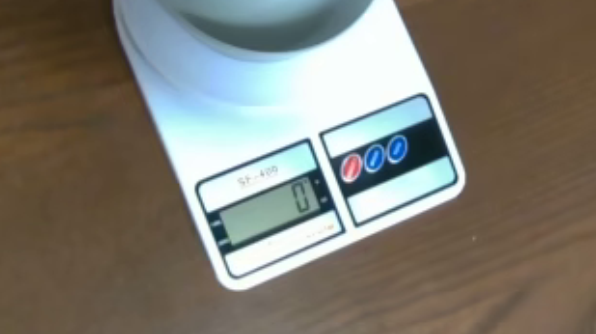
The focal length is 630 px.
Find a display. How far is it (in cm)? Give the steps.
Position in the image: (286, 203)
Opposite edges: (226, 229), (313, 192)
Size in pixels = √((313 − 226)² + (229 − 192)²) = 95 px
Physical size ≈ 5.1 cm
Depth = focal length × physical size ÷ size in pixels = 630 × 5.1 ÷ 95 = 33.8 cm
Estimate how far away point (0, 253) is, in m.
0.330
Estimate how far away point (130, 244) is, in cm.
34.1
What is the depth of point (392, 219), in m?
0.350
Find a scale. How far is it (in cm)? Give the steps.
Position in the image: (307, 143)
Opposite edges: (155, 122), (402, 22)
Size in pixels = √((402 − 155)² + (122 − 22)²) = 266 px
Physical size ≈ 15.1 cm
Depth = focal length × physical size ÷ size in pixels = 630 × 15.1 ÷ 266 = 35.8 cm
